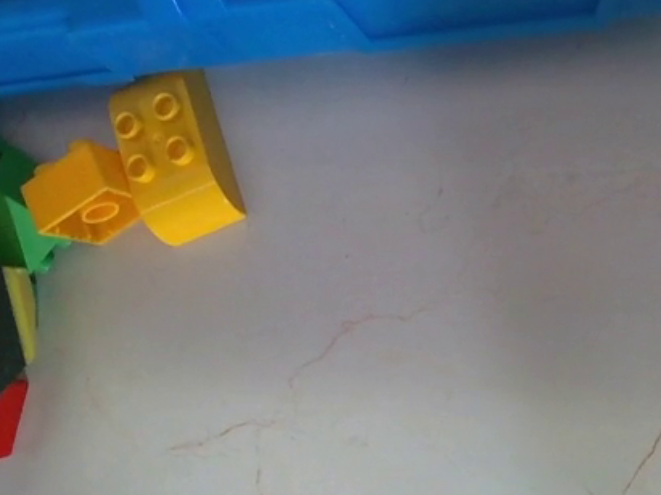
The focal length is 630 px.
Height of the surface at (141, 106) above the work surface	2 centimeters
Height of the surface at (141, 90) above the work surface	2 centimeters
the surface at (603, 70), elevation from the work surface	0 centimeters
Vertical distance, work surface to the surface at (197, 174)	2 centimeters
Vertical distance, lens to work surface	21 centimeters
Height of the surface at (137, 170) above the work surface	2 centimeters
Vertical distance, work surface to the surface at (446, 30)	3 centimeters
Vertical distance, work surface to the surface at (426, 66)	0 centimeters
